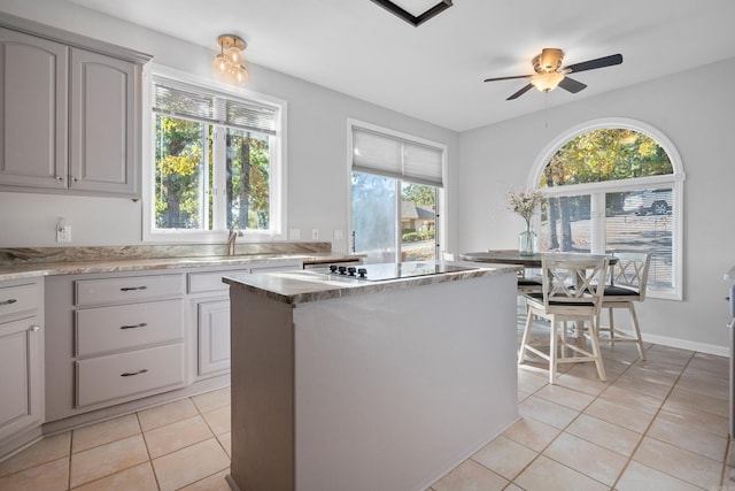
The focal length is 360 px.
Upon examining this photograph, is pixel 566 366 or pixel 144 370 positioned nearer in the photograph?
pixel 144 370

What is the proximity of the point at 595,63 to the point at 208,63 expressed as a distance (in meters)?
3.02

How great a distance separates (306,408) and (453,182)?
4564mm

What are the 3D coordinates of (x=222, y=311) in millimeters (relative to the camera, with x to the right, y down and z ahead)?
(-1030, 464, 2521)

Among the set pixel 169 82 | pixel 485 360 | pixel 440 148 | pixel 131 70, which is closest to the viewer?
pixel 485 360

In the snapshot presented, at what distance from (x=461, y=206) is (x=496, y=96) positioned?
1.72 metres

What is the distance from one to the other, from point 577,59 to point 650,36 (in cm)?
51

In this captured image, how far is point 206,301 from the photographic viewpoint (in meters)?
2.45

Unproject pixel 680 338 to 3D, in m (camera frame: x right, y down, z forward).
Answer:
(2.99, 0.89, 3.40)

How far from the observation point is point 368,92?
3869 mm

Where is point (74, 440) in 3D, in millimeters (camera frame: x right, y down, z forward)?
(-1570, 1044, 1902)

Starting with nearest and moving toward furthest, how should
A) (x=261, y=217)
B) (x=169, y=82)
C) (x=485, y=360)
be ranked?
(x=485, y=360) → (x=169, y=82) → (x=261, y=217)

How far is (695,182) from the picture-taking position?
3.31 metres

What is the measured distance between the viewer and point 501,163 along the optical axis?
189 inches

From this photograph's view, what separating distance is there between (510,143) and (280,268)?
355cm

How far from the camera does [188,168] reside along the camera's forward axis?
293 cm

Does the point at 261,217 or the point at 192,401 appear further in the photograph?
the point at 261,217

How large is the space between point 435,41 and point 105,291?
9.65ft

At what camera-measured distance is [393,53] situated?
3061 millimetres

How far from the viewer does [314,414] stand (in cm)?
117

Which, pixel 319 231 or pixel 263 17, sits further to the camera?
pixel 319 231

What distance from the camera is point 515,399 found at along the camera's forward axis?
209cm

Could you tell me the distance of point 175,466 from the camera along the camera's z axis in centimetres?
170
